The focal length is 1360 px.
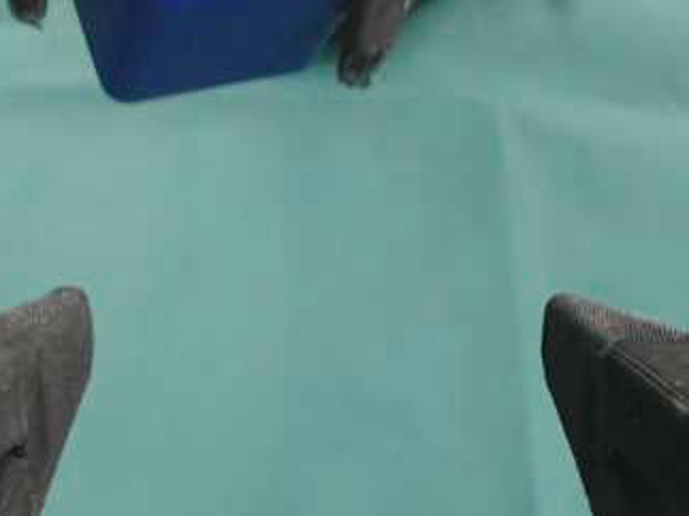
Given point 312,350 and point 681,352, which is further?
point 312,350

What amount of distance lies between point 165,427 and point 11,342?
0.382 metres

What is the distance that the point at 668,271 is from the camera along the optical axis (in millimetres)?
575

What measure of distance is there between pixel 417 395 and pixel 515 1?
0.794 feet

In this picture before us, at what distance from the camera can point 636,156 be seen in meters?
0.617

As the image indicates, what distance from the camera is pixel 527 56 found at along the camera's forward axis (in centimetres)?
65.4

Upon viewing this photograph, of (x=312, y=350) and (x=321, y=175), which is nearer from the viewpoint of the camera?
(x=312, y=350)

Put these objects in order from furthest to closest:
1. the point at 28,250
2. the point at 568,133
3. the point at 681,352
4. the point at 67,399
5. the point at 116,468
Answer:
the point at 568,133, the point at 28,250, the point at 116,468, the point at 67,399, the point at 681,352

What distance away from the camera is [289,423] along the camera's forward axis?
1.689ft

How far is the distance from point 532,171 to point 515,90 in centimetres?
5.1

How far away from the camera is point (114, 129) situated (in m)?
0.608

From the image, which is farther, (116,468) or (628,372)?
(116,468)

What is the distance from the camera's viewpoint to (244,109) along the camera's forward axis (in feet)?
2.034

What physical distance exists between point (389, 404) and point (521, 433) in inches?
2.02

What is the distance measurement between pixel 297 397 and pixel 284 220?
0.297ft

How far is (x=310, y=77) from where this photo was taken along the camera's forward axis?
0.636m

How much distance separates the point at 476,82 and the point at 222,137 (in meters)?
0.124

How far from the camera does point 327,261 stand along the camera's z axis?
0.567 meters

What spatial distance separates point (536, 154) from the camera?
2.011 feet

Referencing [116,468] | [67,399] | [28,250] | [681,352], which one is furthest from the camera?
[28,250]

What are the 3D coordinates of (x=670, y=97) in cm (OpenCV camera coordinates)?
(15.3, -7.6, 64.3)

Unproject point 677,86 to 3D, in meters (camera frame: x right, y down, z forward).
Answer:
(0.157, -0.081, 0.647)

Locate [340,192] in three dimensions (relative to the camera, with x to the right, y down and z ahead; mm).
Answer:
(-2, -28, 591)
